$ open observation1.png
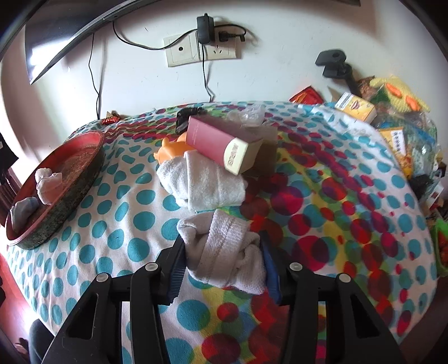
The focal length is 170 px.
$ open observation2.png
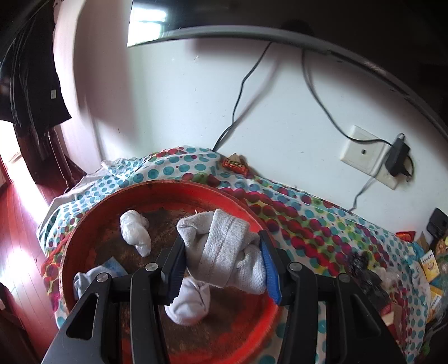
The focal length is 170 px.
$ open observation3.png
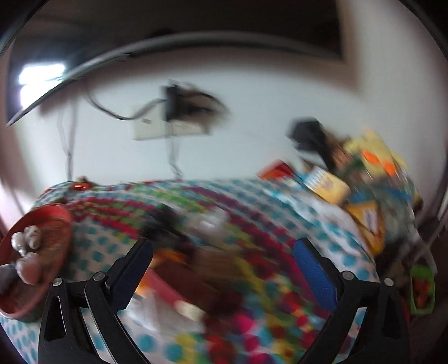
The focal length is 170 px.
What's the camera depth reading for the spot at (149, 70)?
28.2 cm.

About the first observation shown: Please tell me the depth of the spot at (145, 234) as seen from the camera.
15.2 cm.

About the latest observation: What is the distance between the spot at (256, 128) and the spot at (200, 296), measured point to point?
35.0 cm.

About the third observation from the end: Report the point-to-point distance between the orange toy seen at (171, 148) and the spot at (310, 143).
20.1 cm.

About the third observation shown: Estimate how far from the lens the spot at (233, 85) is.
31.7 cm.

